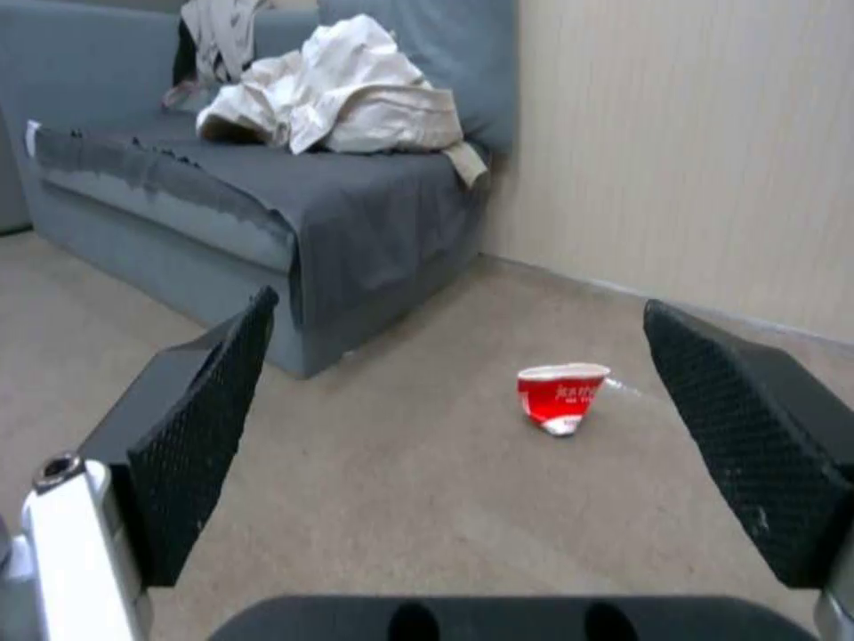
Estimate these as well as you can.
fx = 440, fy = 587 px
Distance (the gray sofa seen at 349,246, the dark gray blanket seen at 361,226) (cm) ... 4.2
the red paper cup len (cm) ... 12.6
